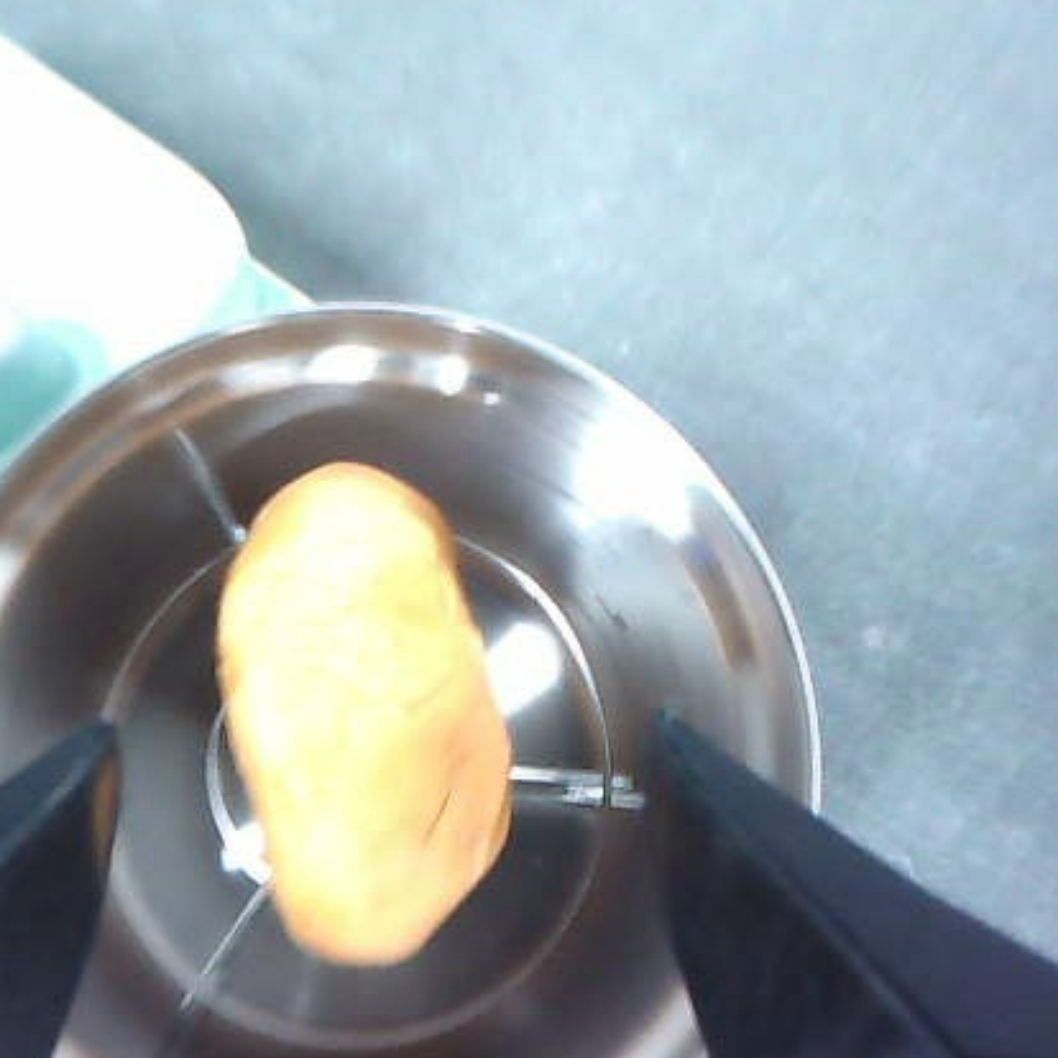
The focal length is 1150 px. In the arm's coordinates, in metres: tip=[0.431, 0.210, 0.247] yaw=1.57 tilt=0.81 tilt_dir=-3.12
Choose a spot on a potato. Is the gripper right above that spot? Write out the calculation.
Potato: at (366, 727)
Going straight down, the gripper lands at: (389, 850)
Gap right in the image ≈ -0.004 m
Gap up in the image ≈ 0.020 m
Image right, in the arm's axes = (cos(yaw), sin(yaw)) = (cos(1.57), sin(1.57)) = (0.001, 1.000)
Image up, in the arm's axes = (-sin(yaw), cos(yaw)) = (-1.000, 0.001)
Move = gap right × image right + gap up × image up = -0.004 × (0.001, 1.000) + 0.020 × (-1.000, 0.001) = (-0.020, -0.004) m
Target = tip + move = (0.431, 0.210) + (-0.020, -0.004) = (0.411, 0.206) m
Length of the move = √((-0.020)² + (-0.004)²) = 0.02040 m
Lined up (within 0.02 m)? 0.02040 ≥ 0.02, so no
